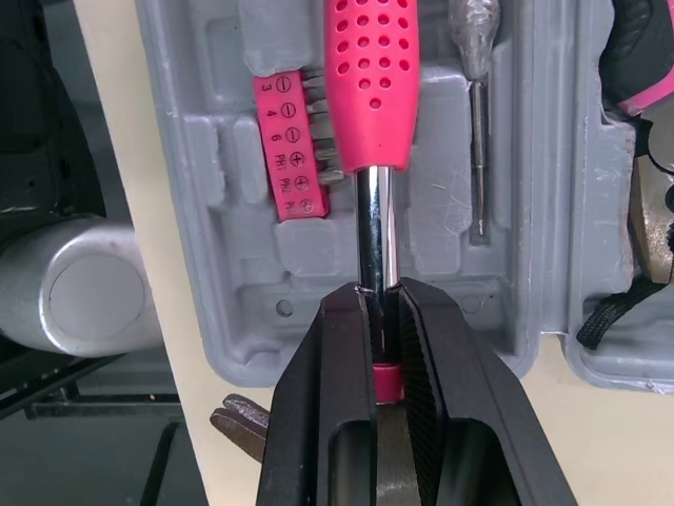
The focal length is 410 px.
Depth reading at the surface at x=566, y=252? Use a full sentence.
Answer:
Seen from the camera, the surface at x=566, y=252 lies at a depth of 5 inches.
Work out how far the surface at x=187, y=268 is from the surface at x=45, y=40. Use a full sentence.
Answer:
Measured point to point, the surface at x=187, y=268 and the surface at x=45, y=40 are 8 inches apart.
The surface at x=510, y=97 and the surface at x=28, y=308: distance? Use a full sentence.
Answer:
The surface at x=510, y=97 and the surface at x=28, y=308 sit about 11 inches from each other.
